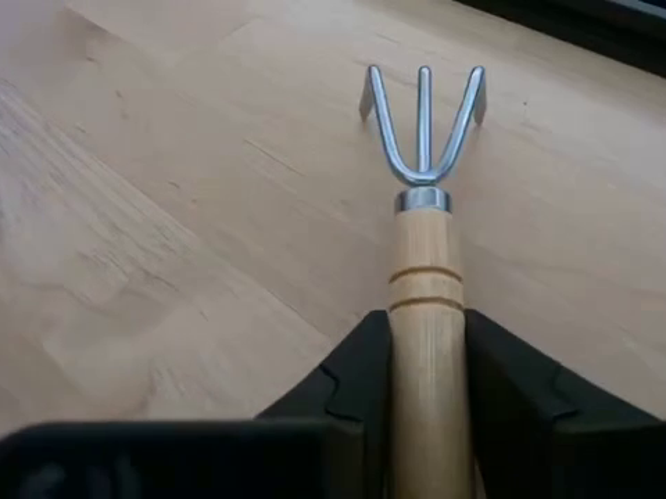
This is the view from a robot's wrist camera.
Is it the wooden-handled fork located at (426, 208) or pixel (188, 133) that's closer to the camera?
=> the wooden-handled fork located at (426, 208)
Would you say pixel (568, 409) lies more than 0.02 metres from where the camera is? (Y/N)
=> Y
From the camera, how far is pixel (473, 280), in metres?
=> 0.108 metres
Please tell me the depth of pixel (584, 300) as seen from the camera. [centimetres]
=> 10.3 centimetres
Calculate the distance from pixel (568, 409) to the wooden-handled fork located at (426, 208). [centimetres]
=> 5.9 centimetres
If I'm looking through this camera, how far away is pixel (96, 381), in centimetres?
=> 10.0 centimetres
